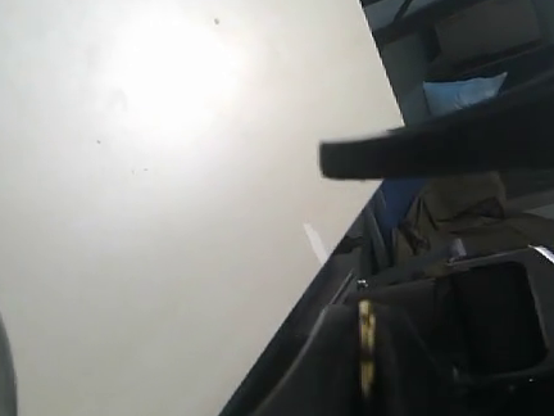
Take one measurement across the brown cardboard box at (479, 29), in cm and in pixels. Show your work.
Physical size ≈ 52.3 cm
Endpoints: (440, 42), (535, 12)
Size in pixels = √((535 − 440)² + (42 − 12)²) = 100 px
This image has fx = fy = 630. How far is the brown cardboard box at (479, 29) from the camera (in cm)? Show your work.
Depth = focal length × physical size ÷ size in pixels = 630 × 52.3 ÷ 100 = 329.5 cm
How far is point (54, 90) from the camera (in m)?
0.342
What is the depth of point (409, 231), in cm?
139.4
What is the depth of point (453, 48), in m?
3.509
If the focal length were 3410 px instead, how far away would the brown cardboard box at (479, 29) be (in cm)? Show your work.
Depth = focal length × physical size ÷ size in pixels = 3410 × 52.3 ÷ 100 = 1783.4 cm
